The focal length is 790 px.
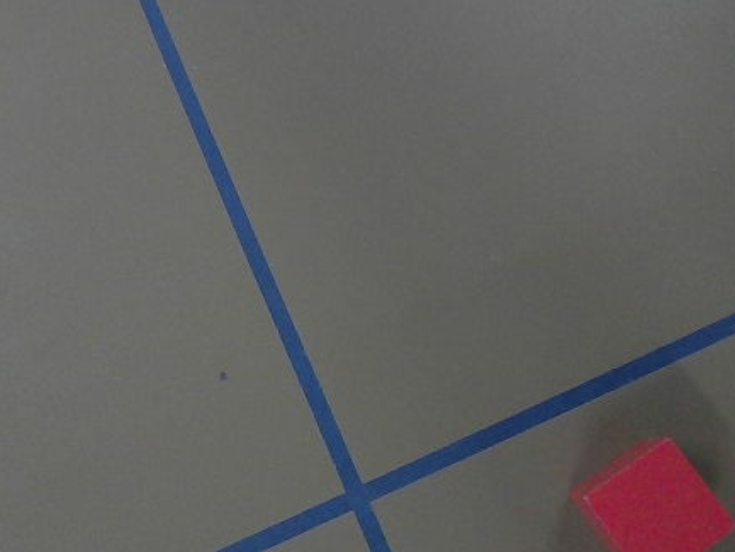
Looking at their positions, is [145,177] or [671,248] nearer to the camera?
[671,248]

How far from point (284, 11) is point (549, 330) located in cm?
25.8

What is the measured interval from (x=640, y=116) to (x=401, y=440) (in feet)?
0.770

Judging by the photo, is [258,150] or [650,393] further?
[258,150]

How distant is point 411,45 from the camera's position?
48.6 cm

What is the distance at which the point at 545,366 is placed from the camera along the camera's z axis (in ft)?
1.445

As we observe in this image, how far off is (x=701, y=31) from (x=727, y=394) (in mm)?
215

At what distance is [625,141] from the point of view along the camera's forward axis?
46.3 cm

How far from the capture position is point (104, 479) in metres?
0.447

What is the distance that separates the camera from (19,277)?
0.475 metres

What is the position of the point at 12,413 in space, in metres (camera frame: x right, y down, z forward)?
(-0.208, 0.081, 0.459)

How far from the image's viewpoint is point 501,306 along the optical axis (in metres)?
0.449

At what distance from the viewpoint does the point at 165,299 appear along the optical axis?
465mm

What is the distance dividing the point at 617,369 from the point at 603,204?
0.310 feet

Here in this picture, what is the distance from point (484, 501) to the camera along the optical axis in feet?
1.405

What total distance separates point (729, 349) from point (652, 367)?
1.67 inches

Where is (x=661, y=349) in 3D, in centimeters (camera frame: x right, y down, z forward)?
(16.1, 4.0, 43.8)

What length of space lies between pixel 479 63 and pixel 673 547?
288 millimetres

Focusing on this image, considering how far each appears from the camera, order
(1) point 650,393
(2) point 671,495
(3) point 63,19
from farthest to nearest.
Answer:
(3) point 63,19 → (1) point 650,393 → (2) point 671,495

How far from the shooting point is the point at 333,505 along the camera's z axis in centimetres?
43.4

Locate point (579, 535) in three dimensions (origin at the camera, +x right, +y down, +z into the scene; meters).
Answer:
(0.112, 0.137, 0.421)

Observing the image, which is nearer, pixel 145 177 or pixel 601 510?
pixel 601 510

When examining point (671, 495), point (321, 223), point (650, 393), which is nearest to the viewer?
point (671, 495)
